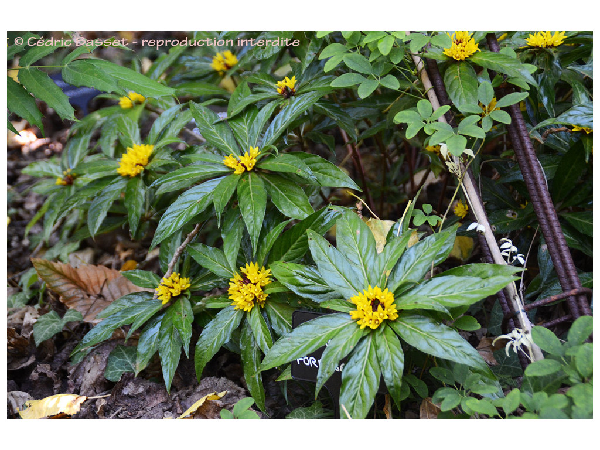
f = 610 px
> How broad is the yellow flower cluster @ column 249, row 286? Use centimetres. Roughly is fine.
4
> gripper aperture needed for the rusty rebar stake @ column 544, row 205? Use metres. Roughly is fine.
0.02
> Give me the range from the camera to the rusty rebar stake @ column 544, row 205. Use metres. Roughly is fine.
0.63
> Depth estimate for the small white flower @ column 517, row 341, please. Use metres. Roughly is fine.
0.57
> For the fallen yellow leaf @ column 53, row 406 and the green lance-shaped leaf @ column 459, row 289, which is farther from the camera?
fallen yellow leaf
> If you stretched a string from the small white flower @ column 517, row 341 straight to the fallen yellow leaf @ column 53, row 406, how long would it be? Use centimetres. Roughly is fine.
47
